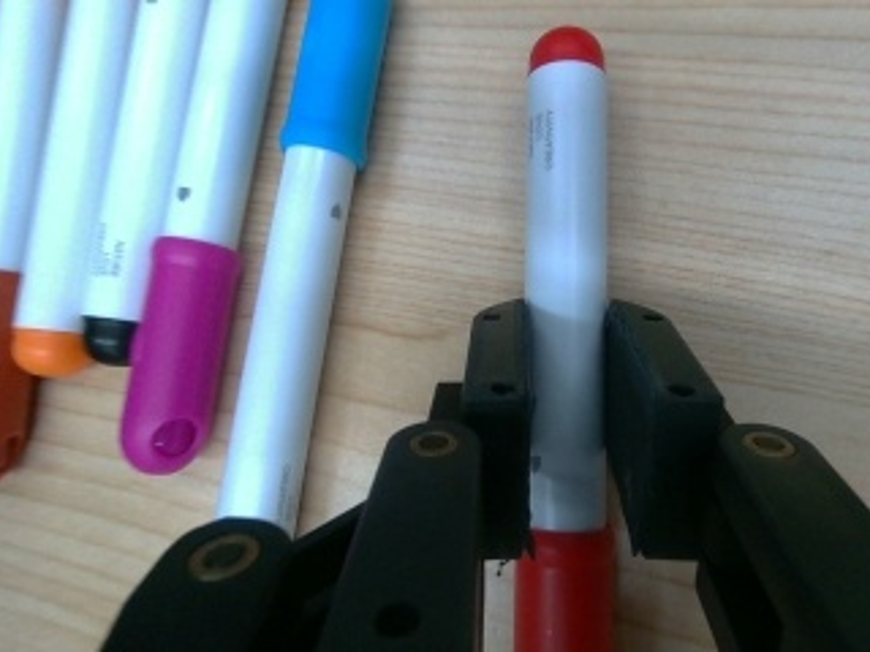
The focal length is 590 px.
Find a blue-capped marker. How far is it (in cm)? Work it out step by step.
Location: (346, 31)
Opposite edges: (267, 255), (337, 267)
Span in the image = sqrt((337 - 267)**2 + (267 - 255)**2) = 71 px
True span ~ 1.4 cm
Distance from the camera = focal length * true span / span in the image = 590 * 1.4 / 71 = 11.6 cm
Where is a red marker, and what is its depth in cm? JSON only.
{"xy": [566, 577], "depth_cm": 8.7}
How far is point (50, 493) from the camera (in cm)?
13.4
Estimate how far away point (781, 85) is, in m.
0.119
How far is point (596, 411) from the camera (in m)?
0.092
